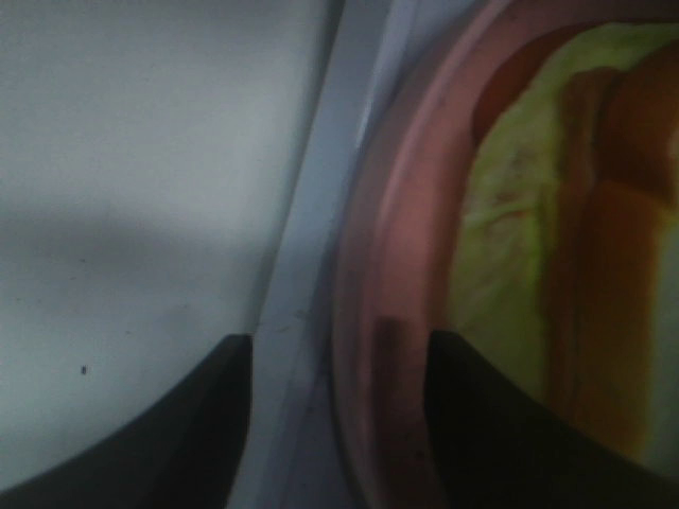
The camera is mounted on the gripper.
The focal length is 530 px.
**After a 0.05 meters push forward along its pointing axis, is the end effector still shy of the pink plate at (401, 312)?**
No

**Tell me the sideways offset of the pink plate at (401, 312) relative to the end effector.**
Right: 1.7 centimeters

